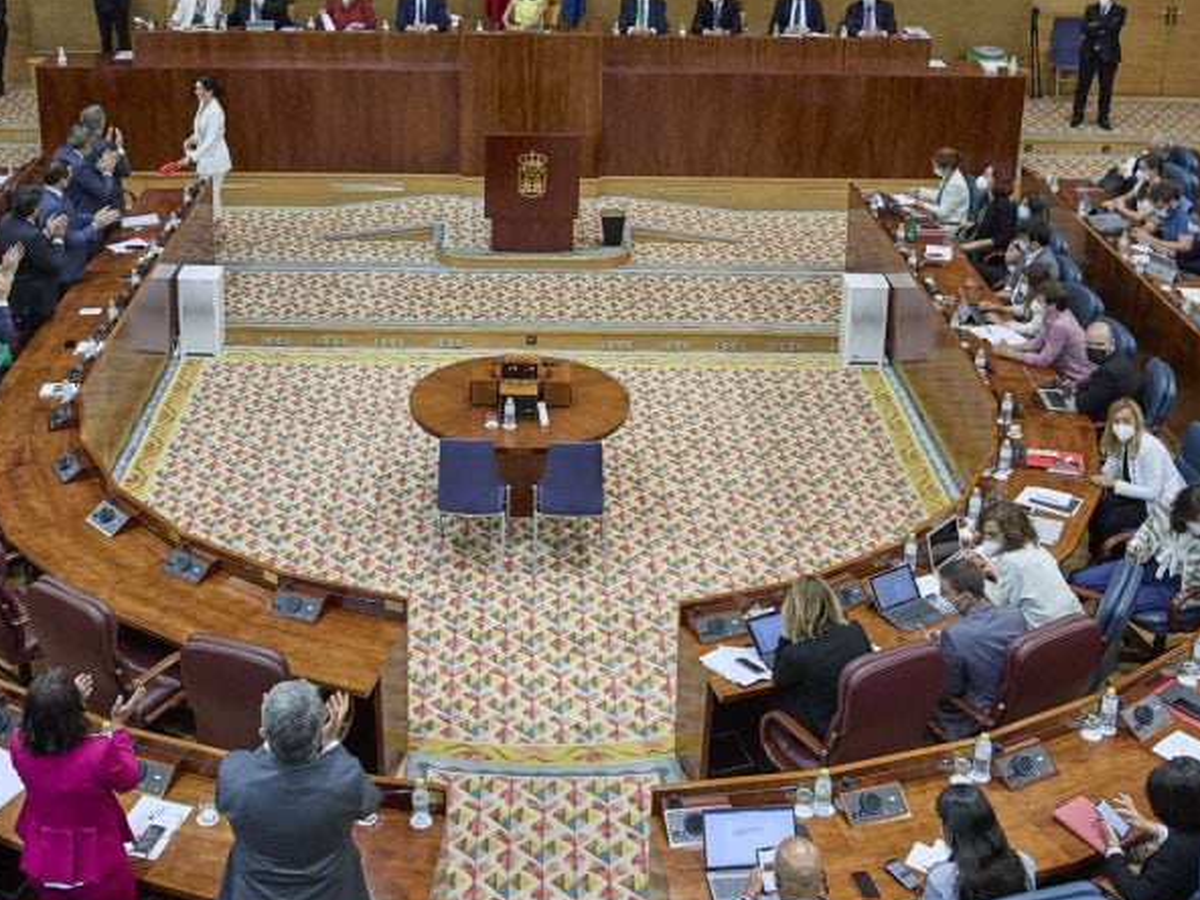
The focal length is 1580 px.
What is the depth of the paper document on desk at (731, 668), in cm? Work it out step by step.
Endpoints: (714, 648), (766, 681)
Physical size ≈ 26.3 cm
Size in pixels = √((766 - 714)² + (681 - 648)²) = 62 px
Distance = focal length · physical size / size in pixels = 1580 · 26.3 / 62 = 670.2 cm
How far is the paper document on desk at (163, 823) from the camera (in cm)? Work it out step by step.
Endpoints: (151, 795), (151, 861)
Physical size ≈ 23.0 cm
Size in pixels = 861 - 795 = 66 px
Distance = focal length · physical size / size in pixels = 1580 · 23.0 / 66 = 550.6 cm
